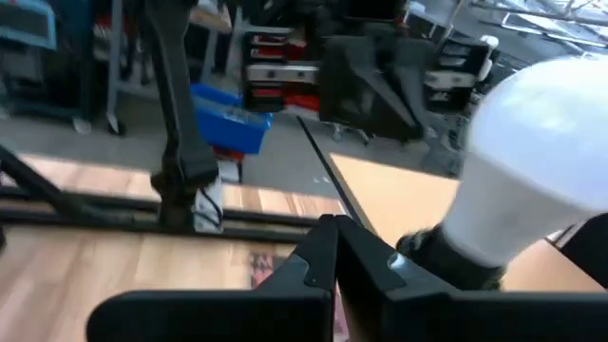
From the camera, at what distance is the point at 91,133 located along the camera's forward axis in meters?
2.04

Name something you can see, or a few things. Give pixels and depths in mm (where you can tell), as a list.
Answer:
- dark socket [454,261]
- booklet [260,268]: 529 mm
- bulb [541,162]

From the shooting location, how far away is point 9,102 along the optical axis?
1859 millimetres

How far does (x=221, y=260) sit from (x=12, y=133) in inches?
81.36

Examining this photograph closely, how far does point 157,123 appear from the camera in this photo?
8.009 ft

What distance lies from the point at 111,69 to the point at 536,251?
248.8cm

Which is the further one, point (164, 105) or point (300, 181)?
point (300, 181)

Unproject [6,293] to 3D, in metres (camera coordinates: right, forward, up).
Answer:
(-0.367, 0.372, -0.148)

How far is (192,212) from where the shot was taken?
536 mm

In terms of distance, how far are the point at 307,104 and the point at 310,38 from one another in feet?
0.15

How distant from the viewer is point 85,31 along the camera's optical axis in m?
1.81

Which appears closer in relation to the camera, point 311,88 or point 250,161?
point 311,88

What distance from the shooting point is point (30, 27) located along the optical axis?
1.68m

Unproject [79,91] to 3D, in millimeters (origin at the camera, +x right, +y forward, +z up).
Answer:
(-1499, 2003, 533)

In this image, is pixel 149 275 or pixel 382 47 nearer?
pixel 382 47

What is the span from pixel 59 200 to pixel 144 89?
204.7 centimetres

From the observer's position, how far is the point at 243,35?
0.682ft

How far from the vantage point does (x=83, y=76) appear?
6.386 feet
